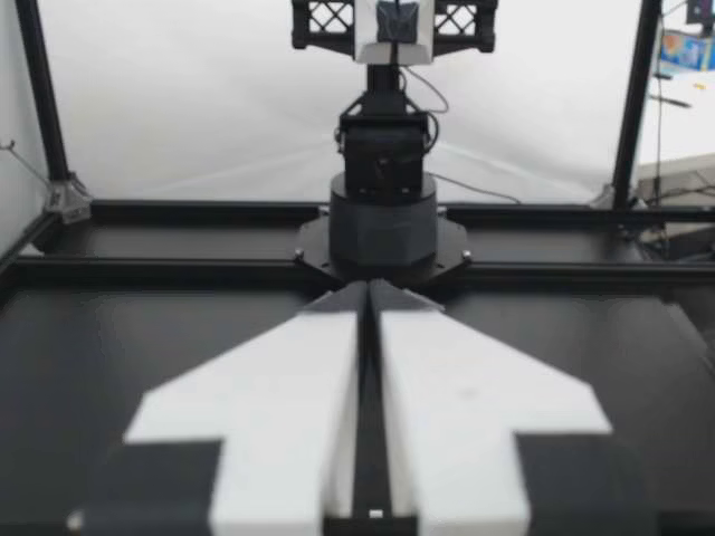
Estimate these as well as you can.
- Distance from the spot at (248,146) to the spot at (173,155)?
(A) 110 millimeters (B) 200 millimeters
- A
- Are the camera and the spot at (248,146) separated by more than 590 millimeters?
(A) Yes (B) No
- A
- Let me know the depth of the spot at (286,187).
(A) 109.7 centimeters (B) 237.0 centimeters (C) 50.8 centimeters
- A
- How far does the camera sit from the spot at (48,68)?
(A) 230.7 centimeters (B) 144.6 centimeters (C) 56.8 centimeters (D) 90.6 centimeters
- D
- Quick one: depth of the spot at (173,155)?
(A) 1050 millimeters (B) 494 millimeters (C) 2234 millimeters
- A
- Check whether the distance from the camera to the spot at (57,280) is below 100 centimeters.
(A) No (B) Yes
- B
